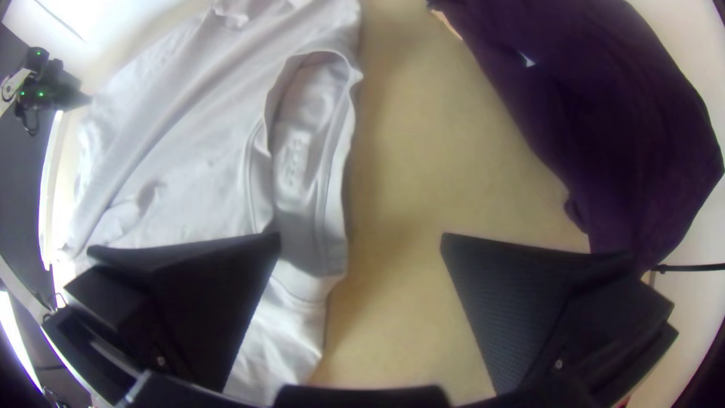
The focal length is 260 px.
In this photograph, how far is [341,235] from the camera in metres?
0.18

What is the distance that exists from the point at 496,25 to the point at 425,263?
0.19m

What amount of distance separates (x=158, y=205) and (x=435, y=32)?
343 millimetres

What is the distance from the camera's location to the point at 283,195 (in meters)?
0.20

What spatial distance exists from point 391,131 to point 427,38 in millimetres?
105

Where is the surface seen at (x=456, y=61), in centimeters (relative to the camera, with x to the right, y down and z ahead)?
(8.6, -10.2, 21.2)

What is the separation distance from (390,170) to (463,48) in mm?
140

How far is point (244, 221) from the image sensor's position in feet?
0.65

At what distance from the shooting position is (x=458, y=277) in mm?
92

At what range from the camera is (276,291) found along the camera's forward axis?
160 millimetres

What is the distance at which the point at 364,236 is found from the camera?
0.19 m

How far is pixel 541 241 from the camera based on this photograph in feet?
0.55

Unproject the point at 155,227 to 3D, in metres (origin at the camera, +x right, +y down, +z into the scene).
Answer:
(-0.230, 0.060, 0.214)

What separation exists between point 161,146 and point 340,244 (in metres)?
0.24

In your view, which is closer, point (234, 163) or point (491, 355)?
point (491, 355)

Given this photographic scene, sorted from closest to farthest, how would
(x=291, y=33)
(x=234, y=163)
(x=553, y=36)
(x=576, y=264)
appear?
(x=576, y=264) < (x=553, y=36) < (x=234, y=163) < (x=291, y=33)

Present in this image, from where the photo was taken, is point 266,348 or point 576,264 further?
point 266,348

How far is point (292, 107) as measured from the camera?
0.22 m

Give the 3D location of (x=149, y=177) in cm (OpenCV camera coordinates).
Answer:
(-25.2, 0.5, 23.0)

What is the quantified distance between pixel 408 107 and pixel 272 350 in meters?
0.24

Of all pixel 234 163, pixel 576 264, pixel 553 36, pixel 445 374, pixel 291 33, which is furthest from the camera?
pixel 291 33

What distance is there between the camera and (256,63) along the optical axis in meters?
0.24

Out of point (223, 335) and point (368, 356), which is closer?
point (223, 335)
